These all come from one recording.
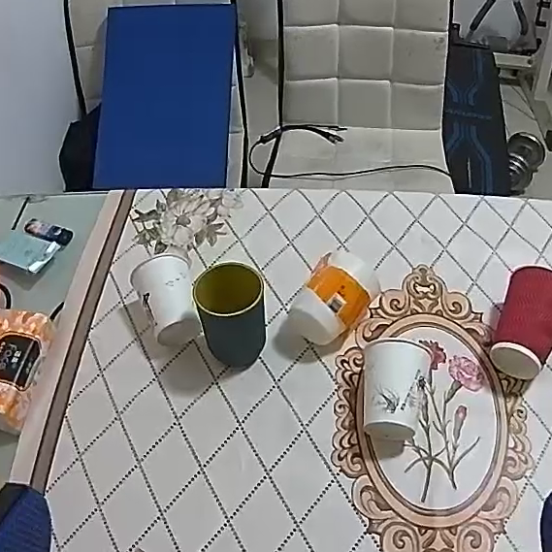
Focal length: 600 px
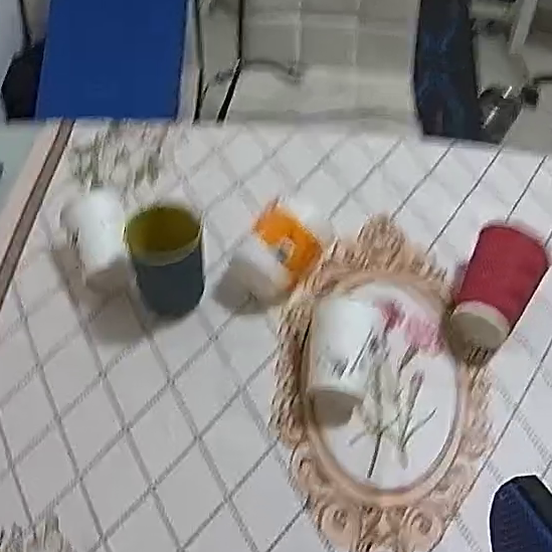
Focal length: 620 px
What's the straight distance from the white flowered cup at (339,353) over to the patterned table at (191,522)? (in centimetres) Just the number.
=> 19.7
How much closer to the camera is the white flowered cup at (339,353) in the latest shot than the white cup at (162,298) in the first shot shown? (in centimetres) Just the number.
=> 12.2
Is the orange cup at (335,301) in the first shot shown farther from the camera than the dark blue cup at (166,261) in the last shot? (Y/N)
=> Y
